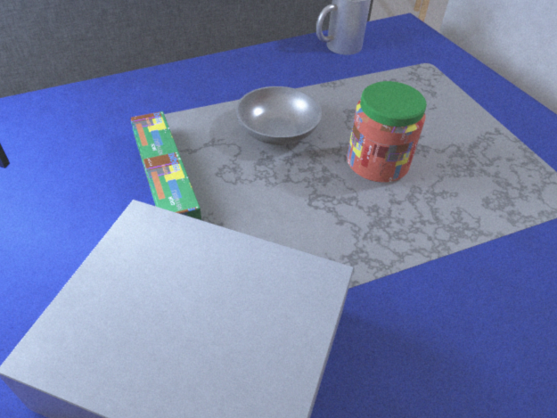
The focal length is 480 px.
How far apart are the box @ column 164, row 166 and the bowl @ column 278, row 115 in real space, point to point?

8.4 inches

Work out which of pixel column 249, row 74 and the jar @ column 386, row 131 is closer to the camera.

the jar @ column 386, row 131

Relative to the camera, is the bowl @ column 278, row 115 farther off than the box @ column 164, row 166?

yes

Please tell me the depth of pixel column 47, row 358 as seen from the camera.

14.9 inches

Pixel column 161, row 189 is how far from the camera?

22.4 inches

